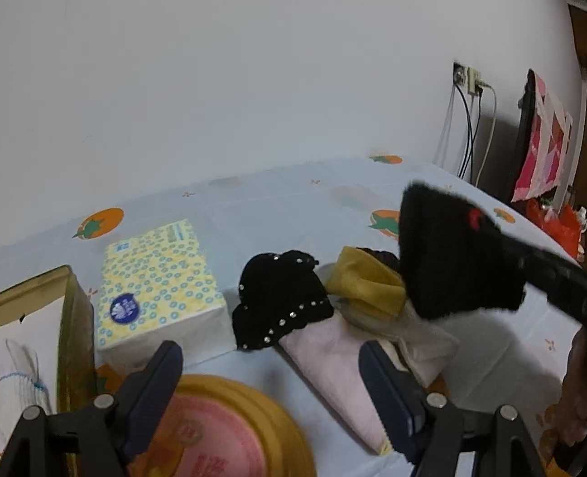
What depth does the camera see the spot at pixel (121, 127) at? about 35.3 cm
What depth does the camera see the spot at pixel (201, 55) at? about 35.4 cm
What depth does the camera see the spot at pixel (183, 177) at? about 44.7 cm
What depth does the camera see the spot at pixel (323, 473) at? about 11.1 cm
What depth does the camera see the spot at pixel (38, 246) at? about 30.8 cm
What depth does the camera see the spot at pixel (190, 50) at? about 34.1 cm
